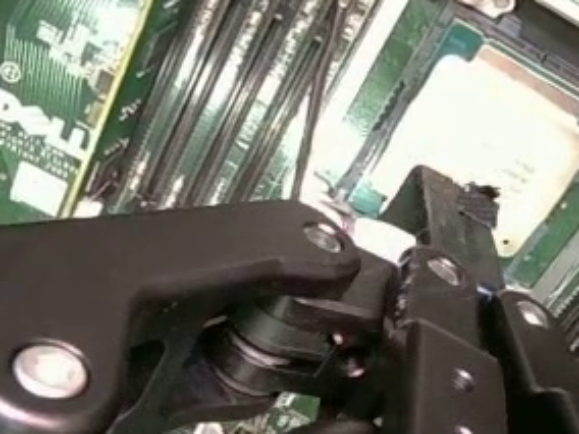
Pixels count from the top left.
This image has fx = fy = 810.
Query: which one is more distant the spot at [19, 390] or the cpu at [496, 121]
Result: cpu at [496, 121]
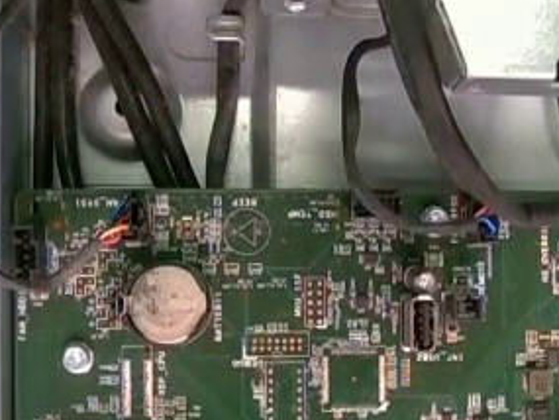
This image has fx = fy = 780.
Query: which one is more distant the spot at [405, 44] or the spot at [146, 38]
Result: spot at [146, 38]
